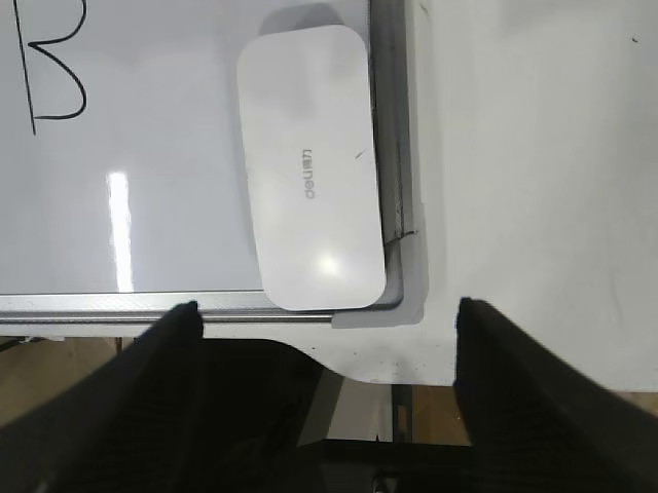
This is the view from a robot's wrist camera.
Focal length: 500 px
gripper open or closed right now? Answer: Open
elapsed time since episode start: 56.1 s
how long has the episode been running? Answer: The episode has been running for 56.1 s.
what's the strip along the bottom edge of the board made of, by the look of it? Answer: Shiny metal, likely aluminum
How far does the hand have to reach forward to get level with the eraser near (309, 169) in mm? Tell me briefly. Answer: Around 132 mm to go.
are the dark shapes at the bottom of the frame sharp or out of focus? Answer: Out of focus
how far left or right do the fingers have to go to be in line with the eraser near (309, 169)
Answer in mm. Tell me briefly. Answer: 5 mm left, roughly.
